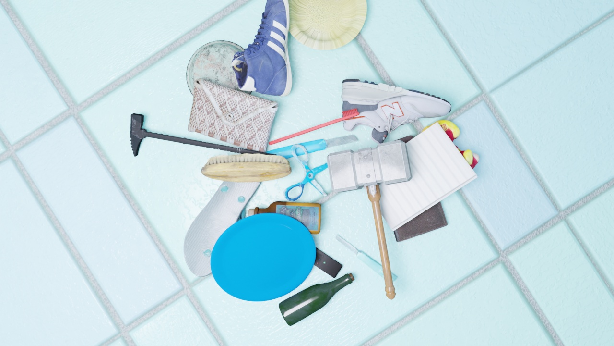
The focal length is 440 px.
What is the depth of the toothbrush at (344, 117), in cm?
95.8
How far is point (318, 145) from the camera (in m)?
0.98
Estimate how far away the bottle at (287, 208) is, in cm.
95.7
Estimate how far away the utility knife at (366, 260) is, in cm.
98.1
